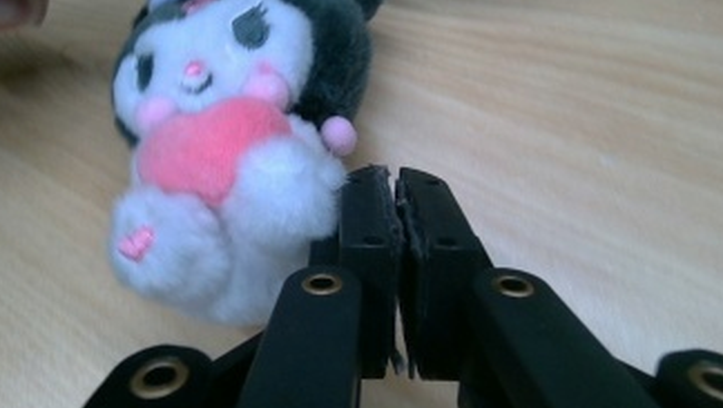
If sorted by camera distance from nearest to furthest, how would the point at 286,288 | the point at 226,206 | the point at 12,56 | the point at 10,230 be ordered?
the point at 286,288 → the point at 226,206 → the point at 10,230 → the point at 12,56

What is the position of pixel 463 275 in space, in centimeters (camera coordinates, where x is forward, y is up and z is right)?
(7.5, -1.1, 1.5)

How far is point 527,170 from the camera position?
0.15 meters

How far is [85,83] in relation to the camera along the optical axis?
0.18 metres

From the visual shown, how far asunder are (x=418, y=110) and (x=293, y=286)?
0.10 meters

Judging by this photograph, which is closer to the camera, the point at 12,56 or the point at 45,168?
the point at 45,168

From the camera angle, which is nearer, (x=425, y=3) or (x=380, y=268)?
(x=380, y=268)

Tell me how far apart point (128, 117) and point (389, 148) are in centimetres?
7.6

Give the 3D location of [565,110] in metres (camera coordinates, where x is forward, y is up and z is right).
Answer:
(0.157, 0.030, 0.066)

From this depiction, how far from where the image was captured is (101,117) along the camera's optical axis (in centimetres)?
16.8

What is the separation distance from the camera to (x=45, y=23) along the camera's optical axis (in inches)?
7.72

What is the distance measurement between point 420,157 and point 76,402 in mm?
115

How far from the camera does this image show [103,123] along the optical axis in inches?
6.56

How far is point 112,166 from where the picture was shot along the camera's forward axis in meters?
0.16

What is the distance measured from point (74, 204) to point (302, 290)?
0.382ft

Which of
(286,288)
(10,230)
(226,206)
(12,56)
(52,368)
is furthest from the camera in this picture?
(12,56)

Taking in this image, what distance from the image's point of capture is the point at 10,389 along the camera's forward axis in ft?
0.40

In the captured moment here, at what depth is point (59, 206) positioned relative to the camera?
15.0cm

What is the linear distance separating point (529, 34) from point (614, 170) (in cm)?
6.1

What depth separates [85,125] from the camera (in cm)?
16.6

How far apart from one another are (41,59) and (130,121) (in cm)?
10.4

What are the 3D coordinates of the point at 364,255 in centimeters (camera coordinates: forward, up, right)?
(7.5, -0.8, 0.0)

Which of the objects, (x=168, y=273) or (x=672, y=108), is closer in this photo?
(x=168, y=273)
